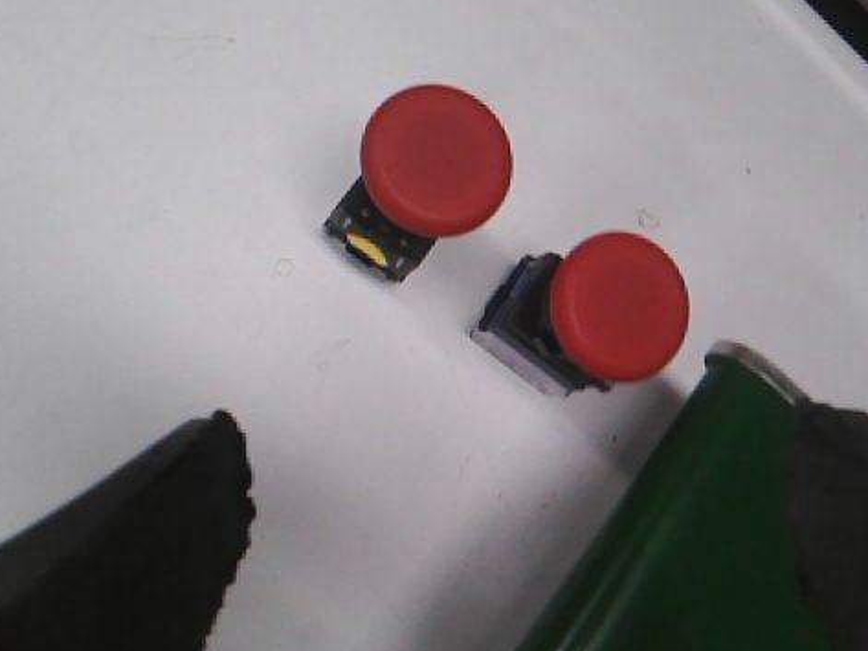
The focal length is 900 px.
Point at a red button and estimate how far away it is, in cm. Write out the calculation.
Position in the image: (435, 151)
Endpoints: (436, 85), (436, 235)
Span in the image = 235 - 85 = 150 px
Physical span ~ 3.9 cm
Distance from the camera = focal length * physical span / span in the image = 900 * 3.9 / 150 = 23.4 cm
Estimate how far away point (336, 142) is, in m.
0.293
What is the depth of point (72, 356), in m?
0.258
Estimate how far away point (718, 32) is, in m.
0.348
